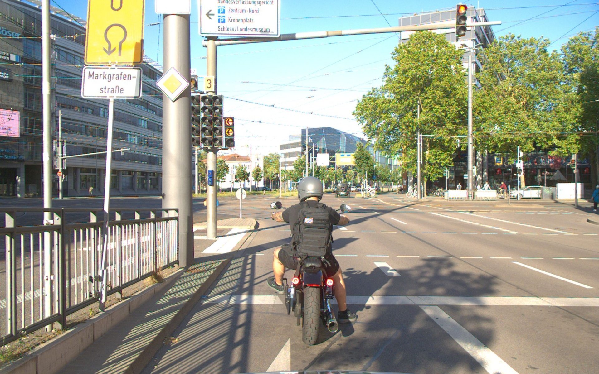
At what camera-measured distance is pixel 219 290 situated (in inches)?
297

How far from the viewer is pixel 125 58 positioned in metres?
5.23

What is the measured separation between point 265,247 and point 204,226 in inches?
213

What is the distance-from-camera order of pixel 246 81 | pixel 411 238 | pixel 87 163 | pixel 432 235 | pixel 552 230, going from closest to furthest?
pixel 411 238 < pixel 432 235 < pixel 552 230 < pixel 246 81 < pixel 87 163

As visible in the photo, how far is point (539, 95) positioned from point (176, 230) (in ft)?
201

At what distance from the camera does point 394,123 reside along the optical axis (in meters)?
61.5

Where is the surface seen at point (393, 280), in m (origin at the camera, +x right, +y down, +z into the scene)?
(1.45, 1.51, 8.20)

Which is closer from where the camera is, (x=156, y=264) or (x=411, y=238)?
(x=156, y=264)

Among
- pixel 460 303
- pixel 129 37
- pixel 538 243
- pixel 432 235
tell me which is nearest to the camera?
pixel 129 37

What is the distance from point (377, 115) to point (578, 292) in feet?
189

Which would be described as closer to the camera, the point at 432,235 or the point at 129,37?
the point at 129,37

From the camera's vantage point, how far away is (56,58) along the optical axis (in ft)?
14.2

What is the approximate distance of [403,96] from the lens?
62.1 meters

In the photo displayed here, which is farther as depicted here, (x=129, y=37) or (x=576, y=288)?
(x=576, y=288)

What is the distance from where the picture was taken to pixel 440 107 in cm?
6022

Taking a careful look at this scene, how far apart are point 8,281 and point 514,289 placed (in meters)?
6.76

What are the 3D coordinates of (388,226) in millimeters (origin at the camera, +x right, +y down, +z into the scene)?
(3162, 1524, 18882)

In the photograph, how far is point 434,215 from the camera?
25673 millimetres

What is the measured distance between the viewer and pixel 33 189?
236 feet

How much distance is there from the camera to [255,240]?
1365 cm

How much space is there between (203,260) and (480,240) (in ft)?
28.9

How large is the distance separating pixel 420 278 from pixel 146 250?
4.54m

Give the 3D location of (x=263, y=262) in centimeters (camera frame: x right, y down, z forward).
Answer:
(-82, 147, 993)
